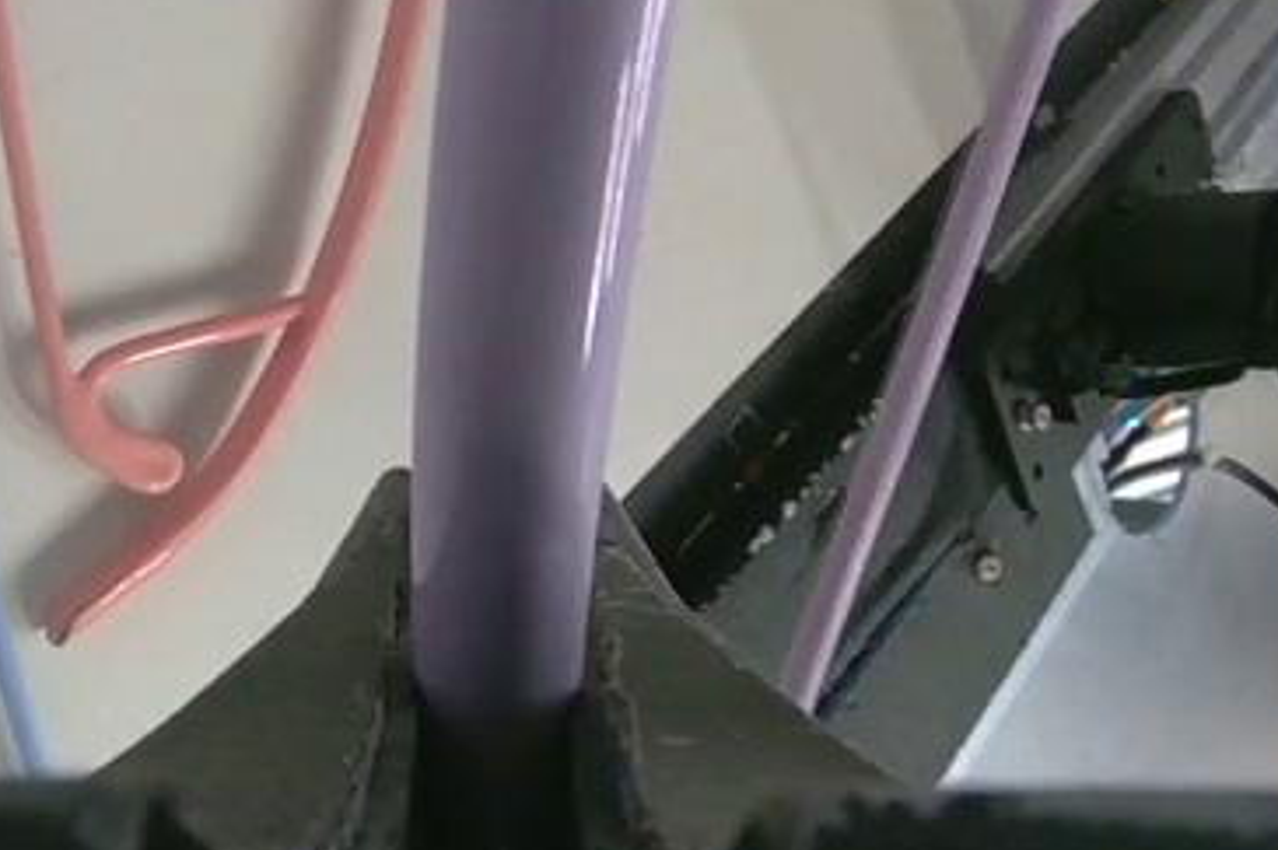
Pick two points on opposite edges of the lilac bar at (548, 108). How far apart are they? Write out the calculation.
Physical size: about 1.1 cm
Endpoints: (440, 91), (654, 125)
Size in pixels = sqrt((654 - 440)^2 + (125 - 91)^2) = 217 px
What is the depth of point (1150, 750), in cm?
58.7
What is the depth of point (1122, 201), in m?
0.542
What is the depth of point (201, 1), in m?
0.301
